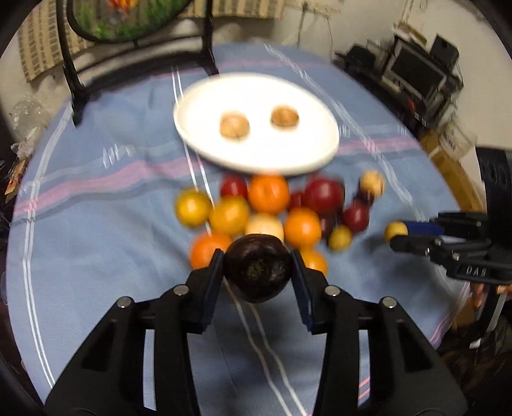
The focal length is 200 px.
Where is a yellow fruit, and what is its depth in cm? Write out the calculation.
Position in the image: (192, 205)
Endpoints: (184, 226), (199, 191)
Apparent size = √((199 - 184)² + (226 - 191)²) = 38 px
Physical size ≈ 3.7 cm
Depth = focal length · physical size / apparent size = 200 · 3.7 / 38 = 19.5 cm
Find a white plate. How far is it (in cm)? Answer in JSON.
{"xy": [306, 148], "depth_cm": 27.8}
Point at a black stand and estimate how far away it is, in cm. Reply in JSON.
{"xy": [192, 57], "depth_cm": 35.8}
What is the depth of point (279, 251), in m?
0.110
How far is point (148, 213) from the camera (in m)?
0.197
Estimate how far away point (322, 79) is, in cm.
42.2
